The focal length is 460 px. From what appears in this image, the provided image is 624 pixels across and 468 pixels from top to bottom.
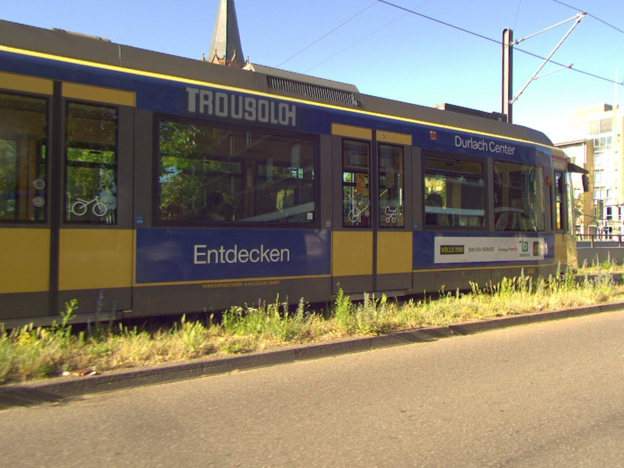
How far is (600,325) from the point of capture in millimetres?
6642

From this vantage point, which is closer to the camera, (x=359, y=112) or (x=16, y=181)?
(x=16, y=181)

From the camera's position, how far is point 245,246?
19.1ft

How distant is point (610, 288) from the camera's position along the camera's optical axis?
915 cm

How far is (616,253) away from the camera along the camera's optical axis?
59.3 ft

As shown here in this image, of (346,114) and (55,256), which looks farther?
(346,114)

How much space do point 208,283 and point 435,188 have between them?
7087 millimetres

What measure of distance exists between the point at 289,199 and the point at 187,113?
5.46ft

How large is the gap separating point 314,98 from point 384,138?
1.34 metres

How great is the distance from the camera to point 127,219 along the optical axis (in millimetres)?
5058

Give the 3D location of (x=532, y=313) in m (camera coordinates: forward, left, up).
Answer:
(7.13, -3.35, -1.16)

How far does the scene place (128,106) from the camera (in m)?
5.05

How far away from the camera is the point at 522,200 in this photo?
919 cm

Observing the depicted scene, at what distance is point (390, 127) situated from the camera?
7138 millimetres

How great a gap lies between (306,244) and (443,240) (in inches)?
106

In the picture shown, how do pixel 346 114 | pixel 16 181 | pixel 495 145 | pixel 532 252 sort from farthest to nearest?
pixel 532 252 → pixel 495 145 → pixel 346 114 → pixel 16 181

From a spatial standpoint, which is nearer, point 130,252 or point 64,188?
point 64,188

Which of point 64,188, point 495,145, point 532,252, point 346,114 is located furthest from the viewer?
point 532,252

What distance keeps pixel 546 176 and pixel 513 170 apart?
1116 millimetres

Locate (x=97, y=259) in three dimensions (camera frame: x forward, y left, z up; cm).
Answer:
(489, 230, -27)

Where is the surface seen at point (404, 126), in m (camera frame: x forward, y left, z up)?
(7.26, -1.46, 1.63)

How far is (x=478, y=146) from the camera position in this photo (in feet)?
26.9

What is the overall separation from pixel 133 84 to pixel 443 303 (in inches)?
201
